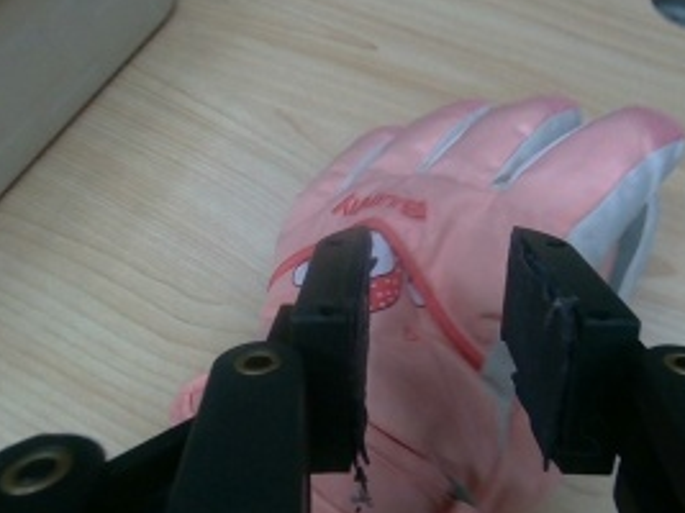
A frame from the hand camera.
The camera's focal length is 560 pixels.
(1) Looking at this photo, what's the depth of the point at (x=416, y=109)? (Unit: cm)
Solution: 26.5 centimeters
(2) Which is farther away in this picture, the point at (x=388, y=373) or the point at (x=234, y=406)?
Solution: The point at (x=388, y=373)
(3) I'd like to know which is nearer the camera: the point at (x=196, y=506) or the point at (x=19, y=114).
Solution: The point at (x=196, y=506)
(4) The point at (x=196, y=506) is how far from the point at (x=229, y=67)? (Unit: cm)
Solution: 26.8 centimeters
